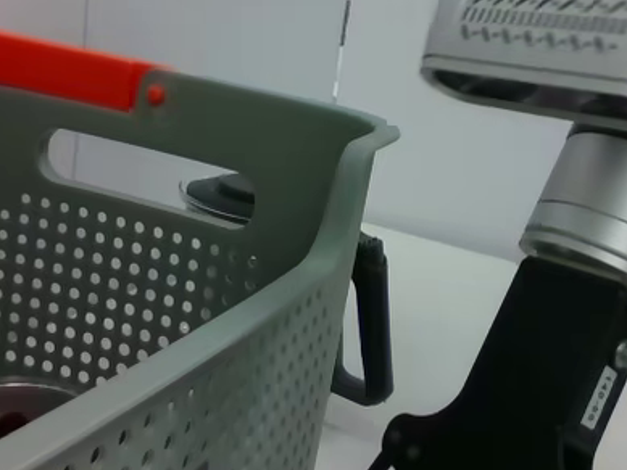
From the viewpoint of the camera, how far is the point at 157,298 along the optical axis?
0.457 m

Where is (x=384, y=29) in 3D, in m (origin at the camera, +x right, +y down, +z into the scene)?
(0.067, -0.195, 0.924)

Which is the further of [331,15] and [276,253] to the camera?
[331,15]

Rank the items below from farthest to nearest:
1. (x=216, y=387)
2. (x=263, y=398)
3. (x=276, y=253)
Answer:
(x=276, y=253) → (x=263, y=398) → (x=216, y=387)

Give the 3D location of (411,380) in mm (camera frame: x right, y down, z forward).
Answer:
(62, 93, 625)

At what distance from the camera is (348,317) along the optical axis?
0.649m

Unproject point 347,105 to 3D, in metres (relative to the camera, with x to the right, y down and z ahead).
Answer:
(0.033, -0.127, 0.955)

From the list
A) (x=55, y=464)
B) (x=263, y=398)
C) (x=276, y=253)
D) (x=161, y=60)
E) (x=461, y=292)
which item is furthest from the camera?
(x=461, y=292)

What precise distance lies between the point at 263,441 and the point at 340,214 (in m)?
0.078

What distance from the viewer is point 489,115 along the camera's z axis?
900mm

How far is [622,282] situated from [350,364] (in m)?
0.323

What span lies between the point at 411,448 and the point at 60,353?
224 mm

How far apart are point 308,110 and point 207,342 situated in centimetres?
17.5

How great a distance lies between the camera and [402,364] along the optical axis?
645mm

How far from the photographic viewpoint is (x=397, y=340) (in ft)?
2.240

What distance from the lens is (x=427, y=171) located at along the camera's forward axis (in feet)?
3.067

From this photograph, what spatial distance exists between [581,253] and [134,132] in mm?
225

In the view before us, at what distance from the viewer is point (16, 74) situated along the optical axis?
17.87 inches

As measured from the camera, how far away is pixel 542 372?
0.299 metres

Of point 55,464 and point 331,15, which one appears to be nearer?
point 55,464

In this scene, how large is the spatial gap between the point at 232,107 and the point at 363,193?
0.103 meters

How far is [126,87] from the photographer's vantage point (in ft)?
1.448

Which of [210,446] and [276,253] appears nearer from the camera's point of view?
[210,446]
